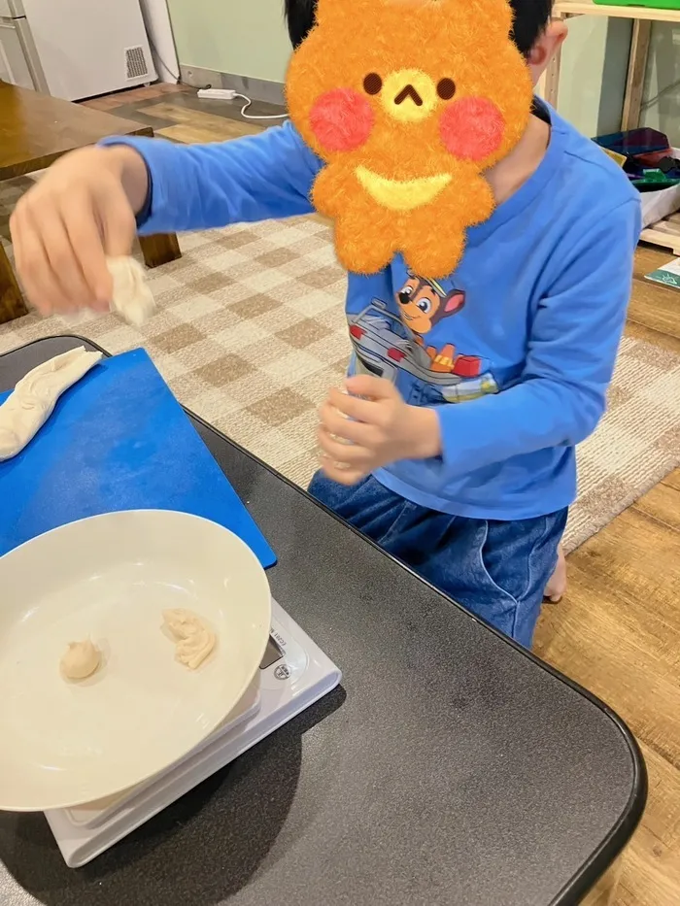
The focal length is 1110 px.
Would you mind estimating how wide the child's blue long-sleeve shirt is? Tell me briefly.
Looks like 311 mm.
Which one is deeper in the image, the piece of dough near (130, 290) or the child's blue long-sleeve shirt? Answer in a sentence.
My answer is the child's blue long-sleeve shirt.
is the piece of dough near (130, 290) thinner than 40 mm across
yes
Along the viewing direction, how far away is the kitchen scale? Tell me briefly.
Depth: 707 mm.
